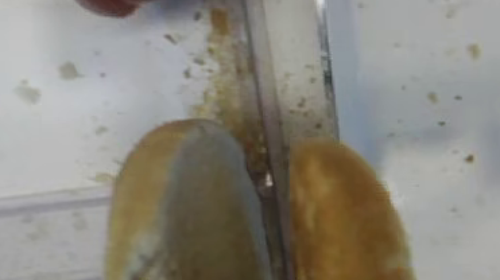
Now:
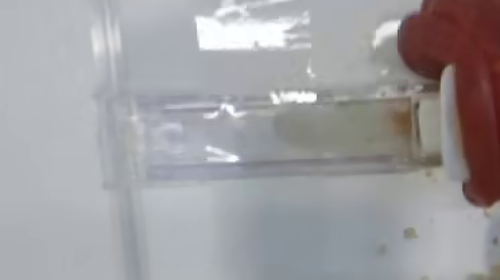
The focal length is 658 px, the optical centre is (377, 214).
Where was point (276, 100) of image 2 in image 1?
out of view
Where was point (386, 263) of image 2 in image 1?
[44, 112]
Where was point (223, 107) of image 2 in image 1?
out of view
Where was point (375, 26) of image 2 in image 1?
out of view
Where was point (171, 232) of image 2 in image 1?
out of view
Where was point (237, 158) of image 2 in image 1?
out of view
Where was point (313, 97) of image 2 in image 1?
out of view
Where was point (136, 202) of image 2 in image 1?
out of view
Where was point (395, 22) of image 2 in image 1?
out of view
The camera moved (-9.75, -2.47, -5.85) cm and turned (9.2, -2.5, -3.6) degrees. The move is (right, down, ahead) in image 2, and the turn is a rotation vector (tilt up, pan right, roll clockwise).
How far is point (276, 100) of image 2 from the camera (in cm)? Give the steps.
In image 1: out of view, so can't triangulate
Estimated depth ~ 26.4 cm
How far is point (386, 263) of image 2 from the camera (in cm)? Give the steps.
In image 1: (44, 112)
Lens distortion: small
With the camera's turn undone = (44, 112) rotated by (-9.2, 2.5, 3.6) degrees = (87, 200)
Parallax in x = 87 - 386 = -299 px
Pixels from centre = 87 - 377 = -290 px
Depth = (focal length * move right - pixels from centre * move ahead) / parallax = (658 * (-9.75) - (-290) * (-5.85)) / (-299) = (-6415.5 - 1696.5) / (-299) = -8112 / (-299) = 27.1 cm
